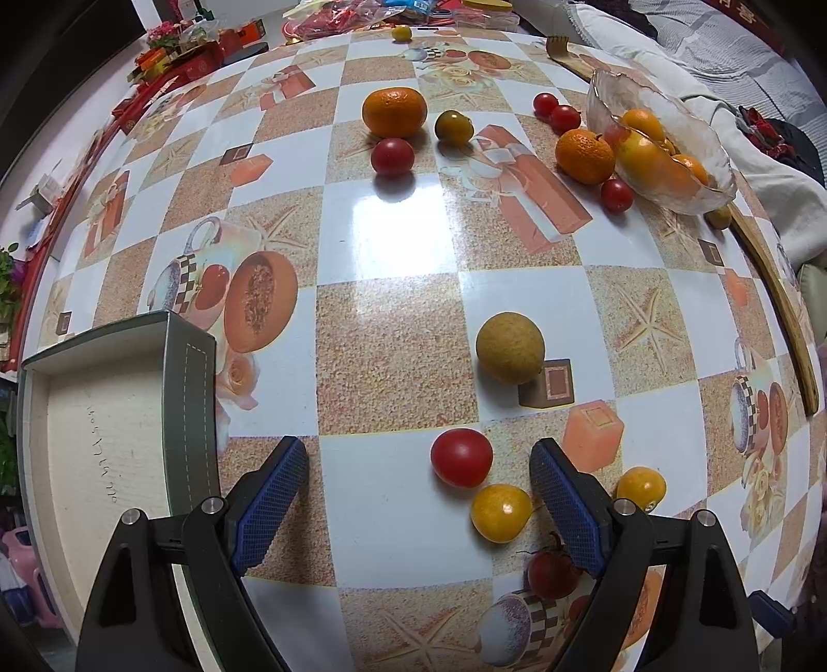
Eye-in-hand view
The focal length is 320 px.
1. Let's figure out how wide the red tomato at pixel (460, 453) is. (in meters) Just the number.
0.022
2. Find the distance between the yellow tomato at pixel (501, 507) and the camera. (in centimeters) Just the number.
9.6
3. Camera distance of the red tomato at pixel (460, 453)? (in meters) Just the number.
0.102
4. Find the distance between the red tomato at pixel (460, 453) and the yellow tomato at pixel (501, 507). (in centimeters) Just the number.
2.4
